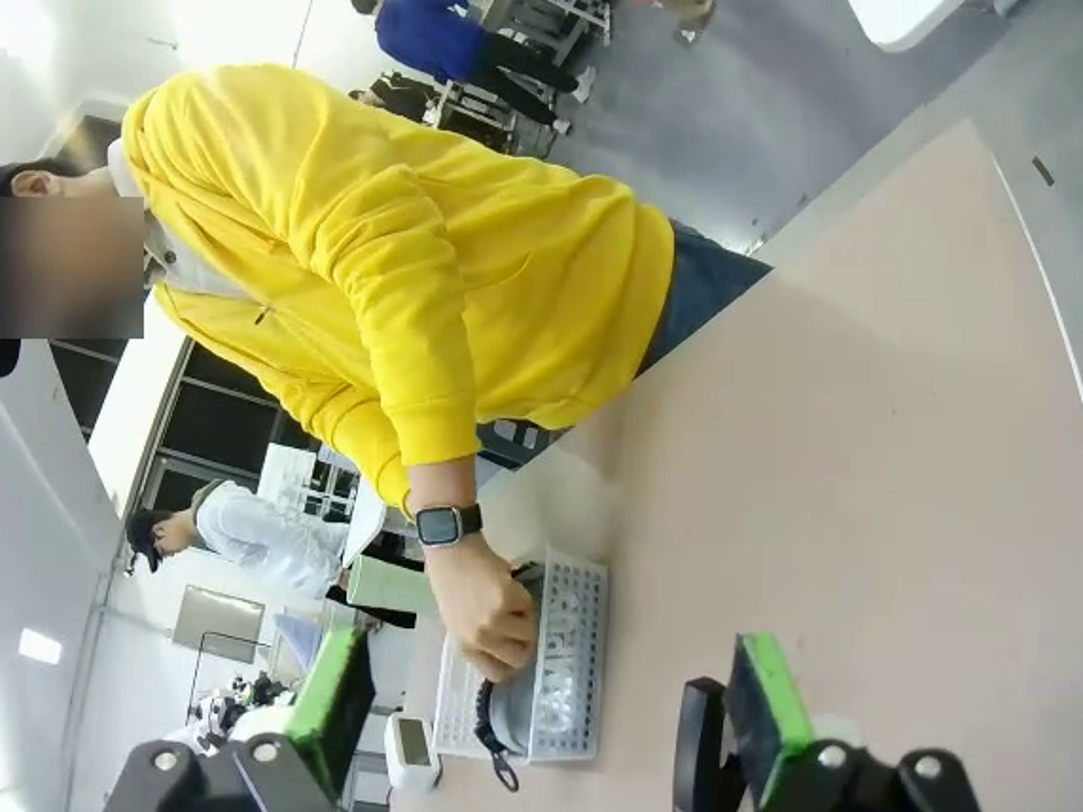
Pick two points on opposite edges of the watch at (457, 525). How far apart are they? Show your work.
True span ≈ 6.0 cm
Edges: (417, 527), (482, 525)
Span in the image = √((482 − 417)² + (527 − 525)²) = 65 px
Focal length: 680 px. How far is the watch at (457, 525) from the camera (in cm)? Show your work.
Depth = focal length × true span / span in the image = 680 × 6.0 / 65 = 62.8 cm
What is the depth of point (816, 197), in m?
1.80
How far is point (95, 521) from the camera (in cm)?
418.0
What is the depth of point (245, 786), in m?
0.09
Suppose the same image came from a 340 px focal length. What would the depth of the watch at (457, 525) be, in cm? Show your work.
Depth = focal length × true span / span in the image = 340 × 6.0 / 65 = 31.4 cm
